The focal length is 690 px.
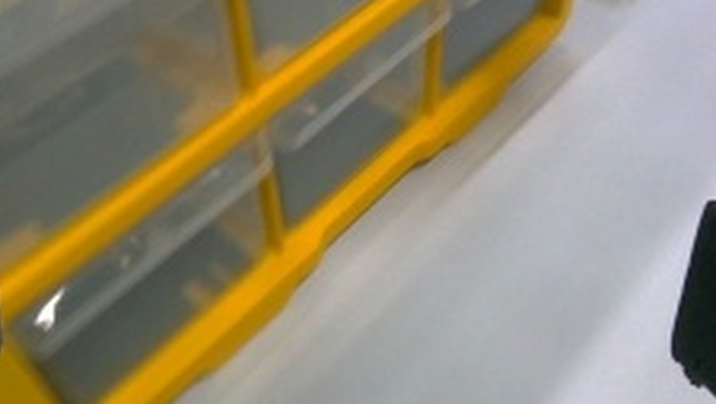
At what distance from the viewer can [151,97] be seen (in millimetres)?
216

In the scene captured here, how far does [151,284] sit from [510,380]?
160mm

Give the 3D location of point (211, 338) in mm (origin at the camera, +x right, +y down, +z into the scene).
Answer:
(-64, 60, 295)

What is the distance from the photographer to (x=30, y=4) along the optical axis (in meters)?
0.161

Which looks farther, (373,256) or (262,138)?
(373,256)

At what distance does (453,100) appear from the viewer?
39.7cm

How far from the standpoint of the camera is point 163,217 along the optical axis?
23.5cm

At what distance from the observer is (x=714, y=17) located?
0.485 m

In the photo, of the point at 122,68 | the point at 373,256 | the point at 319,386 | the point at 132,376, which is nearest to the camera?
the point at 122,68

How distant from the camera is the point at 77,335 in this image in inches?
9.43

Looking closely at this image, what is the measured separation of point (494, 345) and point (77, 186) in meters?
0.200

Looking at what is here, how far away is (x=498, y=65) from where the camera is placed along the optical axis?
1.377 ft

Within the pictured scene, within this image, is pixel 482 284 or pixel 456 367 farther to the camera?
pixel 482 284

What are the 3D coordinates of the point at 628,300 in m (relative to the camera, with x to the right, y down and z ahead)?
(0.124, 0.046, 0.339)

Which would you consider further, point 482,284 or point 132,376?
point 482,284

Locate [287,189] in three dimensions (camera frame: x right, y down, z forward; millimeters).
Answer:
(-32, -6, 311)

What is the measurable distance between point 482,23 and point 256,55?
182mm

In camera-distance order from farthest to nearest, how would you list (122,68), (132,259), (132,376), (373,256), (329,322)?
(373,256), (329,322), (132,376), (132,259), (122,68)

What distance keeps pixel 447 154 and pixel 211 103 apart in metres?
0.193

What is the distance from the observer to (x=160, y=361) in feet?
0.937

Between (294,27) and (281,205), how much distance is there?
0.285 feet

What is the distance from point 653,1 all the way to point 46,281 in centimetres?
44.7

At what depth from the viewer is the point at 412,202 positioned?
37.9 centimetres
